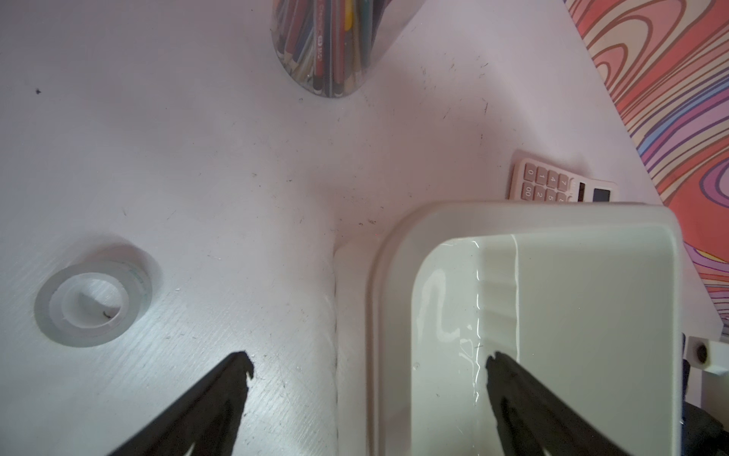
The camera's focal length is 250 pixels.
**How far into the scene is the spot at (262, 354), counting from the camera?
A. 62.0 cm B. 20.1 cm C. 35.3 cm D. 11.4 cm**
B. 20.1 cm

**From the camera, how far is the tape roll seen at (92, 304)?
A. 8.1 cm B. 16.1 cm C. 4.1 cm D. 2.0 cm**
B. 16.1 cm

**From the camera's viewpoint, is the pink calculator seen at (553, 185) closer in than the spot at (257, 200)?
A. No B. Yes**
A. No

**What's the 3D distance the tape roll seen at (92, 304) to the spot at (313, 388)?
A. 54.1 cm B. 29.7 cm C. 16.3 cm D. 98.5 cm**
C. 16.3 cm

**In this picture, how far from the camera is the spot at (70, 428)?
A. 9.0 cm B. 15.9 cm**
B. 15.9 cm

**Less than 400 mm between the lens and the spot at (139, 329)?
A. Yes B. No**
A. Yes

